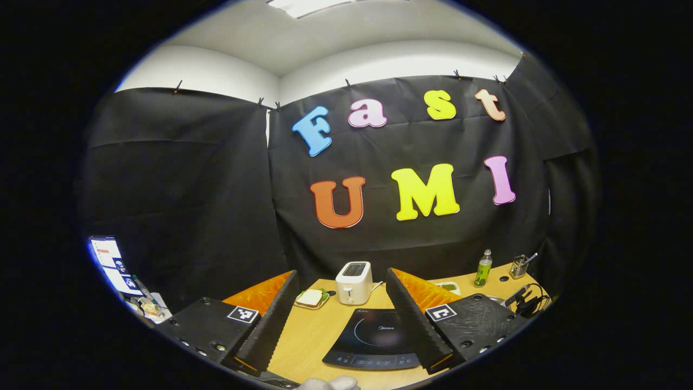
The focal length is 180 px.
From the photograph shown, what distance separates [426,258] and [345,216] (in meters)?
0.494

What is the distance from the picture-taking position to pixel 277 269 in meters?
0.884

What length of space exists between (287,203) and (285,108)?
734mm

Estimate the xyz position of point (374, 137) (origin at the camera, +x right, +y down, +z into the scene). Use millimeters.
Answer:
(157, -353, 850)

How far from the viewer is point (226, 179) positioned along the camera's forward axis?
0.735 m

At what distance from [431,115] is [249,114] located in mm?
1100

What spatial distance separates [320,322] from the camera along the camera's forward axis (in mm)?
458

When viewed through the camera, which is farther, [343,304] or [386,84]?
[386,84]

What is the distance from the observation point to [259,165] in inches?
36.11

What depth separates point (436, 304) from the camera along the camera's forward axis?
0.075 metres

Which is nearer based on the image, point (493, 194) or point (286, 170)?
point (493, 194)

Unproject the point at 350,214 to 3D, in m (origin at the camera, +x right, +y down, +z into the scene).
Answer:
(0.025, 0.102, 0.882)

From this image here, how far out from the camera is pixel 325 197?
918mm

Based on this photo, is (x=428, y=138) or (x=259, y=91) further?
(x=259, y=91)

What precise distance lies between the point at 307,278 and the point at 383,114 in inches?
45.65

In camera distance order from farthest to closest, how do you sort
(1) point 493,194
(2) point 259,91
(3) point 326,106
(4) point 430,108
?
(2) point 259,91 > (3) point 326,106 > (4) point 430,108 > (1) point 493,194

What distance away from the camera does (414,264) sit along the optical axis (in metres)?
0.761

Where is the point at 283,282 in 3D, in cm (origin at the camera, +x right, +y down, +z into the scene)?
(-5.0, 7.9, 11.8)

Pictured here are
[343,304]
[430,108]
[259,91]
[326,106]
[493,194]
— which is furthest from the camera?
[259,91]

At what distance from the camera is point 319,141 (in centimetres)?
92.7

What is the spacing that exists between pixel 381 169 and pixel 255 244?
2.652 feet

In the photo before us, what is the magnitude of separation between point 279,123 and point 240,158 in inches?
15.62

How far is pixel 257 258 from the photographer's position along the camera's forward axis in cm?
80.3
